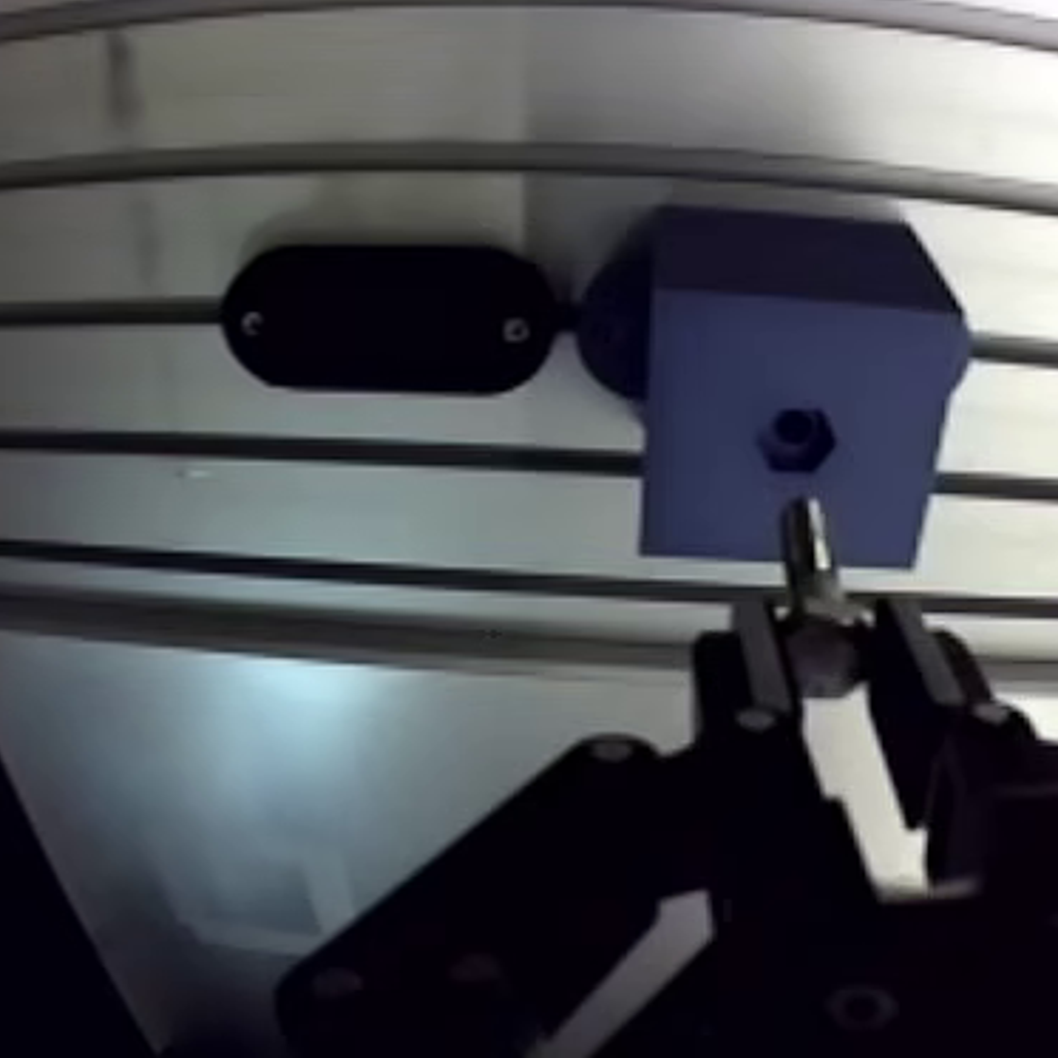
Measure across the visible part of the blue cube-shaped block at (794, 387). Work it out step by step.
True span ≈ 7.4 cm
Edges: (646, 380), (950, 395)
Span in the image = √((950 - 646)² + (395 - 380)²) = 304 px
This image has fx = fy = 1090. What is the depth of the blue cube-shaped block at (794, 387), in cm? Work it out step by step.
Depth = focal length × true span / span in the image = 1090 × 7.4 / 304 = 26.5 cm
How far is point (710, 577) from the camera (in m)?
0.378
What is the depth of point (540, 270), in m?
0.315
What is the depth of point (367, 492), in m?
0.363
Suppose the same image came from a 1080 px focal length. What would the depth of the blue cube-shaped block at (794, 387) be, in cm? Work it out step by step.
Depth = focal length × true span / span in the image = 1080 × 7.4 / 304 = 26.3 cm
